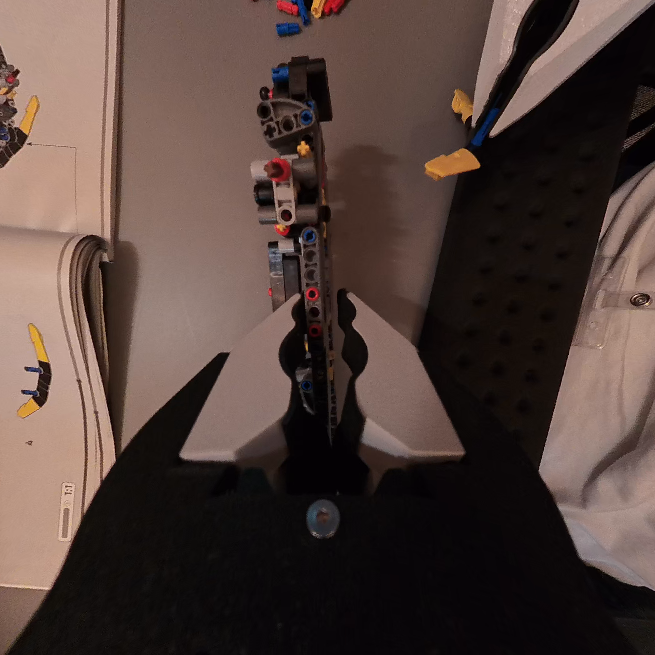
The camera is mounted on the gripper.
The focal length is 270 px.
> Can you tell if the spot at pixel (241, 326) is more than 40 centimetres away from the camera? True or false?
False
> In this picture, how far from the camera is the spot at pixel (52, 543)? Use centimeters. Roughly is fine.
21 centimetres
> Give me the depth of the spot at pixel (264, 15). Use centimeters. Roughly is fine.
20 centimetres
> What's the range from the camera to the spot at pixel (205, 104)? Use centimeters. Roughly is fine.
20 centimetres
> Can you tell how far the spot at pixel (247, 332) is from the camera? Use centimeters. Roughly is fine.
21 centimetres
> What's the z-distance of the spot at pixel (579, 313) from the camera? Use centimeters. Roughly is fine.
19 centimetres
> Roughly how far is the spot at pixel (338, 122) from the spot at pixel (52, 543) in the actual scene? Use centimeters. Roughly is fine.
38 centimetres
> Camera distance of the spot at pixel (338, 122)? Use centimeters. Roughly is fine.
20 centimetres
